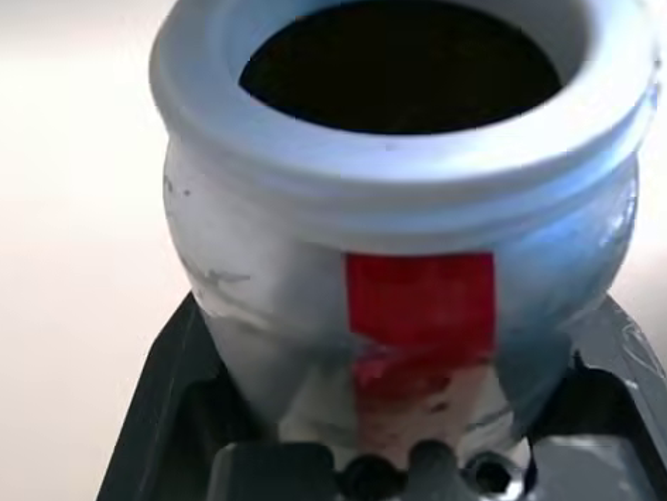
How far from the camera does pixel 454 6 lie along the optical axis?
2.90 inches

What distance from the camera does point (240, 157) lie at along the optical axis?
51 millimetres

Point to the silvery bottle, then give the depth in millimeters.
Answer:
(399,234), 52 millimeters

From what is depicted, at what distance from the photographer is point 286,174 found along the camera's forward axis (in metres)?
0.050

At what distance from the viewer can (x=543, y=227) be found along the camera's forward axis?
0.055m

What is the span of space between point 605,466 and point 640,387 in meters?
0.019

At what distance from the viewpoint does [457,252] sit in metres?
0.055

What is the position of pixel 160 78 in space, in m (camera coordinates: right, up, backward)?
(-0.018, 0.018, -0.057)

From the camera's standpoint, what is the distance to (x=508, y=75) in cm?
7.5

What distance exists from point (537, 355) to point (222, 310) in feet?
0.128

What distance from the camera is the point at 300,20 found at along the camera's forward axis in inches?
2.90

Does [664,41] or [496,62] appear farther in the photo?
[664,41]

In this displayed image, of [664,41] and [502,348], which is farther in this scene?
[664,41]

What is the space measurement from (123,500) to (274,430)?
0.080 ft

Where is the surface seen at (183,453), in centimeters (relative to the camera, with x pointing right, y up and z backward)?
(-2.1, -2.8, -7.9)

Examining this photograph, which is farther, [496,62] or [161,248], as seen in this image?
[161,248]

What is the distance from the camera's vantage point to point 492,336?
0.061 m

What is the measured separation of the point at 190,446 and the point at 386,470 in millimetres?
32
